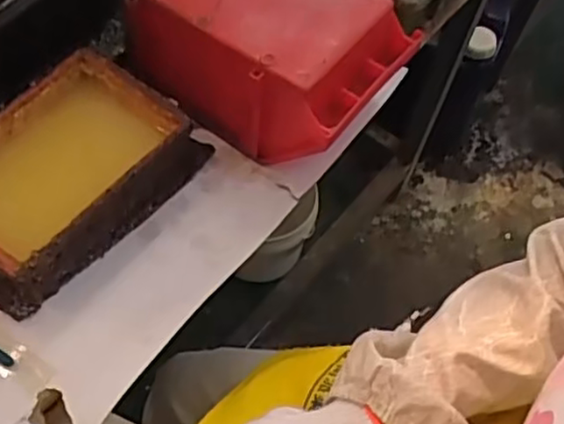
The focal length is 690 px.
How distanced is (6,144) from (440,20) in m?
0.509

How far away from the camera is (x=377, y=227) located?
1.572 meters

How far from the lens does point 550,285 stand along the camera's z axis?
43.8cm

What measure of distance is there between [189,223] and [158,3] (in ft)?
0.622

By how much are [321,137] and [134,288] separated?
19.5 cm

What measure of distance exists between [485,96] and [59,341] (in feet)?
4.892

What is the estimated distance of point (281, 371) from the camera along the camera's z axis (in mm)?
627

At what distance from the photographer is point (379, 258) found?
1.513m

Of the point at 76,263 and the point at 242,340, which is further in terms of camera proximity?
the point at 242,340

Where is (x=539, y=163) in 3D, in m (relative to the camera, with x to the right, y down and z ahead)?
(0.622, -0.116, 1.727)

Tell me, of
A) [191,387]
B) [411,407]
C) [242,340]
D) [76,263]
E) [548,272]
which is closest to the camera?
[411,407]

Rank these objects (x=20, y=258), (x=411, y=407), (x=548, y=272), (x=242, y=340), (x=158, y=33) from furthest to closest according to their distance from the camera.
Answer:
(x=242, y=340) > (x=158, y=33) > (x=20, y=258) > (x=548, y=272) > (x=411, y=407)

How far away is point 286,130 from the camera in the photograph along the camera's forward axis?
589 mm

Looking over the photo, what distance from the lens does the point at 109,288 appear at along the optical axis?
1.848ft

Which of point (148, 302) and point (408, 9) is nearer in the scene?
point (148, 302)

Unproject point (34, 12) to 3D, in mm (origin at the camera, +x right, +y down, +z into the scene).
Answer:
(-231, -185, 644)

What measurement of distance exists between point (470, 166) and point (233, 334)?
0.783m

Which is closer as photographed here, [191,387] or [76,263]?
[76,263]

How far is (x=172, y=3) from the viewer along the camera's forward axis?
58.8 centimetres

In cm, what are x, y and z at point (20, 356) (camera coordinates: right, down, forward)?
(-20.7, 11.5, 53.2)

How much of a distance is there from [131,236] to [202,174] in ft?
0.296

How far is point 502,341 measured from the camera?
421mm

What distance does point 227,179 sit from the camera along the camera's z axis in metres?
0.636
